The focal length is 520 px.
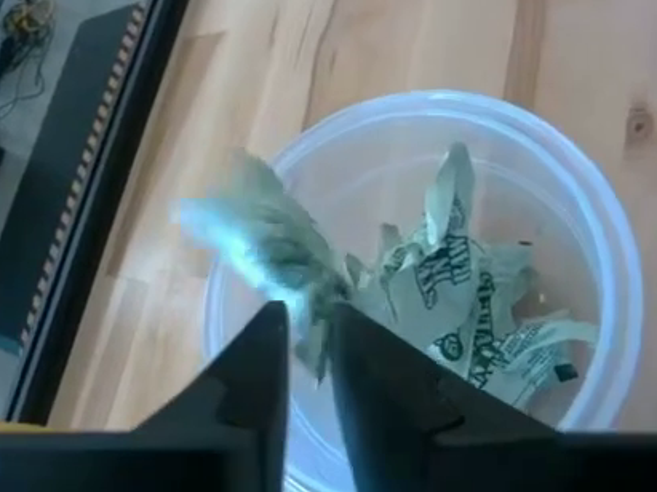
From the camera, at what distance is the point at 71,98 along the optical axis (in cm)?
210.5

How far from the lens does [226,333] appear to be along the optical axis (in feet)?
0.48

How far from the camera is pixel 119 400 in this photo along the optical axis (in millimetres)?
272

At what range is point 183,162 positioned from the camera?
12.11 inches

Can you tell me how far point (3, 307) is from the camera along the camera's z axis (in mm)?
1868

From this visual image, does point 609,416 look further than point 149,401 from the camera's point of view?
No

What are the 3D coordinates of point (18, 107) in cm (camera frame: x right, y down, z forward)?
(-152.2, -68.1, 235.0)

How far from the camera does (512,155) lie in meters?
0.13

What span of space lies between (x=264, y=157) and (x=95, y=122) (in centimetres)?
193.6

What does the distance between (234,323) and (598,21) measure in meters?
0.18

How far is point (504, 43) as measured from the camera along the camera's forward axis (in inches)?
9.03

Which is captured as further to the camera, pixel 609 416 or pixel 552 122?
pixel 552 122

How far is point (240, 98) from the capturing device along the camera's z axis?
0.30 meters

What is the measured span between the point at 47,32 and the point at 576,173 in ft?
9.77

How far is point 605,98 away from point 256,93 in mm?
173

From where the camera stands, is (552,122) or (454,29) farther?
(454,29)

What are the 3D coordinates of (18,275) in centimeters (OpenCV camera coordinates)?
(-121.0, 11.7, 188.2)
